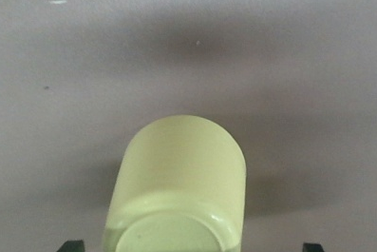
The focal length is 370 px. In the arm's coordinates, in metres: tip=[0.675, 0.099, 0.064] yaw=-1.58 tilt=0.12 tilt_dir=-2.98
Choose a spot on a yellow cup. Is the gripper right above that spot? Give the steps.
Yellow cup: pixel (178, 211)
Spot straight below the gripper: (197, 251)
Error right in the picture ≈ -0.006 m
Error up in the picture ≈ 0.031 m
Picture right, in the arm's axes = (cos(yaw), sin(yaw)) = (cos(-1.58), sin(-1.58)) = (-0.009, -1.000)
Picture up, in the arm's axes = (-sin(yaw), cos(yaw)) = (1.000, -0.009)
Move = error right * picture right + error up * picture up = -0.006 * (-0.009, -1.000) + 0.031 * (1.000, -0.009) = (0.031, 0.006) m
Target = tip + move = (0.675, 0.099) + (0.031, 0.006) = (0.706, 0.105) m
Length of the move = sqrt(0.031^2 + 0.006^2) = 0.032 m
Lined up (within 0.02 m)? 0.032 >= 0.02, so no
